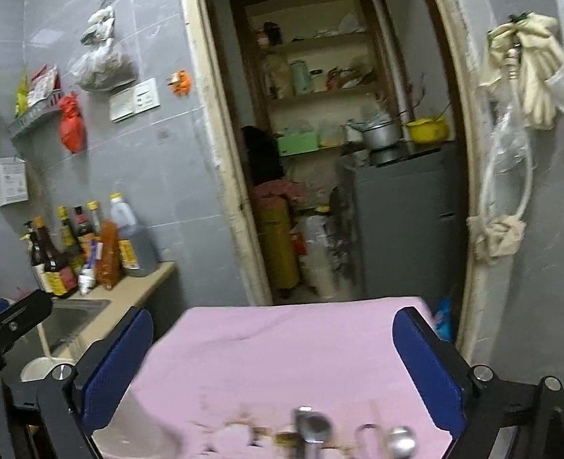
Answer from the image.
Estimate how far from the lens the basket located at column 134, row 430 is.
About 9.0 inches from the camera.
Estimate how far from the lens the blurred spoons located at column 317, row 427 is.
About 11.3 inches from the camera.
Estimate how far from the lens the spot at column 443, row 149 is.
About 40.3 inches from the camera.
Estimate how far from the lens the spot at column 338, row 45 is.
About 68.6 inches from the camera.
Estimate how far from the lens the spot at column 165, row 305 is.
About 36.8 inches from the camera.
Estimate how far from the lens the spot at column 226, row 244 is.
About 32.8 inches from the camera.
